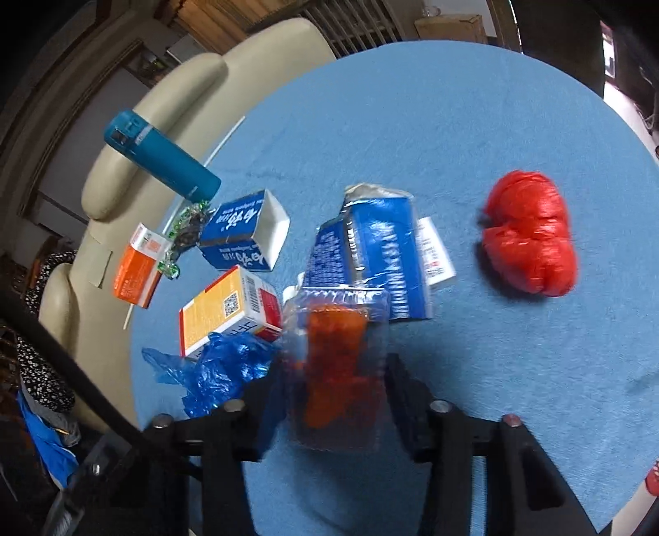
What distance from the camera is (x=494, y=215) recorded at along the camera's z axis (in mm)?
124

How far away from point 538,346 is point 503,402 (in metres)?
0.038

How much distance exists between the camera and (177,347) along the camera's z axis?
27.0cm

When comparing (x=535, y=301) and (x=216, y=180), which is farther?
(x=216, y=180)

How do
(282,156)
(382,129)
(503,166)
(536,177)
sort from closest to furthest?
1. (536,177)
2. (503,166)
3. (382,129)
4. (282,156)

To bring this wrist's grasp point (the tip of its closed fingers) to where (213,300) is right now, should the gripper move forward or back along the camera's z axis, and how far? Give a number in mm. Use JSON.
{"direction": "forward", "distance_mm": 50}

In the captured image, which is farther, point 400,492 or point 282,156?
point 282,156

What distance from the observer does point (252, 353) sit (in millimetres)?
140

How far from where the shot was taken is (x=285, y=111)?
376mm

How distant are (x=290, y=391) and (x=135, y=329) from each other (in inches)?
17.63

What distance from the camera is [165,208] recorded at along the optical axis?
524mm

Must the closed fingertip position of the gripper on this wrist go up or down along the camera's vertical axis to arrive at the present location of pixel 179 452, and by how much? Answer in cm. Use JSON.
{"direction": "down", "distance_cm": 1.7}

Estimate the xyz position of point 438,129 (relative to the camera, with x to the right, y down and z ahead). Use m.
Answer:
(0.103, -0.159, 0.197)

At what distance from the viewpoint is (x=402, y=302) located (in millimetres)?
138

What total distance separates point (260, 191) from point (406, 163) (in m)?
0.138

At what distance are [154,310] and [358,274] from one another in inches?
14.74

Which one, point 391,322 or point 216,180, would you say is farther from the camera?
point 216,180

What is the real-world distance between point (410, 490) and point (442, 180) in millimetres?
223

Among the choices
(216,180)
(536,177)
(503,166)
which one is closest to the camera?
(536,177)

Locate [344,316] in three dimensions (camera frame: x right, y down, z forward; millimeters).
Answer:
(4, 11, 105)

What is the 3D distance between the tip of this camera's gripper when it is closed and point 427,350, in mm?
56

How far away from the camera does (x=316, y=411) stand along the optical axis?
0.349 ft

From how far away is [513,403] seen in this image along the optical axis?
105mm

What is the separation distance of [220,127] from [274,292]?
1.887 ft

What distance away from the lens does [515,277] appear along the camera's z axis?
0.355ft

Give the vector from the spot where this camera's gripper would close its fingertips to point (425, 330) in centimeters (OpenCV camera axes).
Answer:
(5.5, -1.2, 1.7)

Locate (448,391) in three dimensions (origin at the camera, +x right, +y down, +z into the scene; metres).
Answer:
(0.066, 0.058, 0.127)
